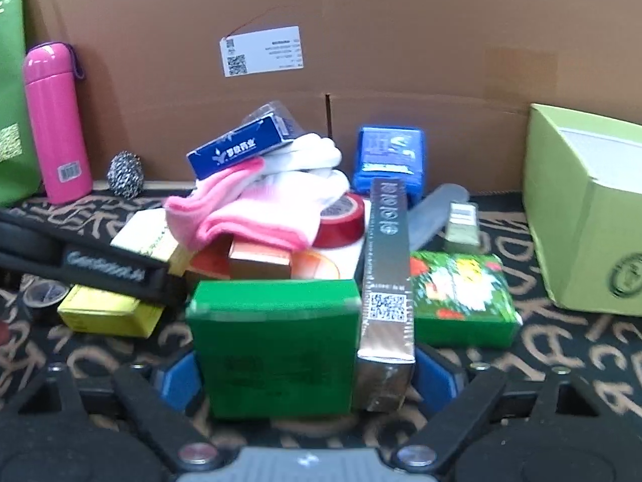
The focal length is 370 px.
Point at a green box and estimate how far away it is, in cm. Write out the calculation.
Position in the image: (276, 342)
Opposite edges: (194, 351), (357, 348)
Apparent size = √((357 − 194)² + (351 − 348)²) = 163 px
Real size ≈ 5.1 cm
Distance = focal length × real size / apparent size = 370 × 5.1 / 163 = 11.6 cm
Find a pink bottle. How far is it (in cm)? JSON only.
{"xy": [55, 123], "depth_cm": 34.3}
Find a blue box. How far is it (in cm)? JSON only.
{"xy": [238, 148], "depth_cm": 20.2}
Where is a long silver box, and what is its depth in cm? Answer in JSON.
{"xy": [389, 281], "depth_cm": 14.1}
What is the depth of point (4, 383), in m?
0.163
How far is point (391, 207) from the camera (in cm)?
18.2
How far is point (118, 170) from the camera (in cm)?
36.5
